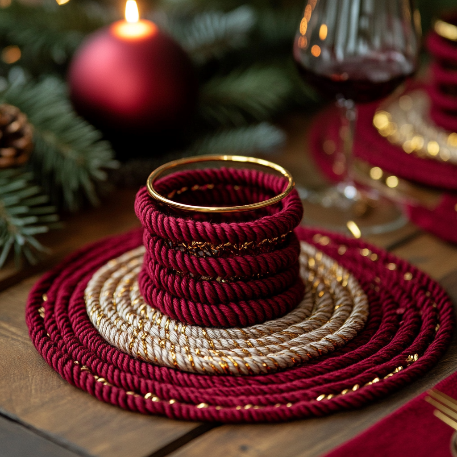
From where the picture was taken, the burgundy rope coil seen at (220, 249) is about 0.42 meters away.
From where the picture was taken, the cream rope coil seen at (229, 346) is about 0.42 meters away.
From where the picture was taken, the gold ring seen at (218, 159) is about 0.47 meters away.
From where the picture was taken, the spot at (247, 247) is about 0.42 meters away.
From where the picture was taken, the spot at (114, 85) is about 0.61 meters away.
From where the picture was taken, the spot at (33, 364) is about 0.43 meters away.
